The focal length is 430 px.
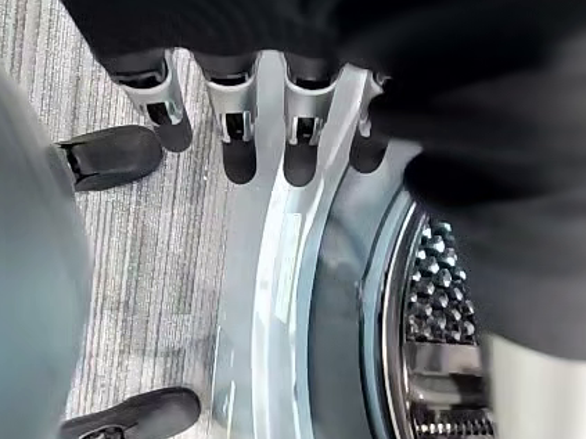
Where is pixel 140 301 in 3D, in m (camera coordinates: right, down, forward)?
(-0.211, 0.113, 0.589)

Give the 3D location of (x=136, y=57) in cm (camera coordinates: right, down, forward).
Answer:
(-3.6, -3.7, 9.9)

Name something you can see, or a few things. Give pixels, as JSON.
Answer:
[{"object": "perforated drum", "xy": [446, 407]}]

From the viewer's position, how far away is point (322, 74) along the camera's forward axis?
0.415 feet

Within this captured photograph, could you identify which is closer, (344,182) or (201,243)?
(344,182)

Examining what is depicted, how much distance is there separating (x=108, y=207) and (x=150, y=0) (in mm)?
544

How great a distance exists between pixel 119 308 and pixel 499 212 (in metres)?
0.592

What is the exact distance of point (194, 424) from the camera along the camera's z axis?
0.614 m

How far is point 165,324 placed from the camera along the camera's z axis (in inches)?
23.57

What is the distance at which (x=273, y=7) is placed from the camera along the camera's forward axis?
0.072 m

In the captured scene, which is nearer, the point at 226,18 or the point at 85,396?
the point at 226,18

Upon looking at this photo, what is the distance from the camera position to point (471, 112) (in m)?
0.063

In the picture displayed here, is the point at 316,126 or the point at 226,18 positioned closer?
the point at 226,18

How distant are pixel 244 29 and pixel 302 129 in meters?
0.086

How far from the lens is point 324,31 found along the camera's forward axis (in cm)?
7.2

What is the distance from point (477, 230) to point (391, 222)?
21.2 cm

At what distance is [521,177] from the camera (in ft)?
0.211

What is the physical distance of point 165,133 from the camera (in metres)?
0.158
